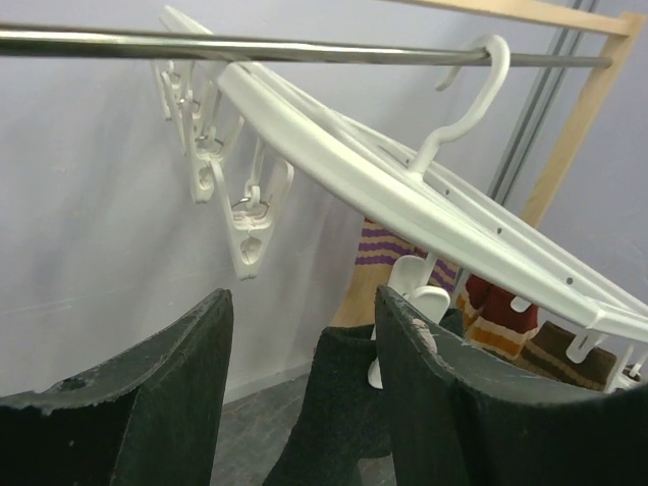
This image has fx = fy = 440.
> The gripper needs to line up with the metal rod at pixel x=174, y=42; what side-to-side move does that take?
Left: 0.051 m
> How far forward is the metal rod at pixel x=174, y=42, measured from the fingertips along where the gripper points?
0.093 m
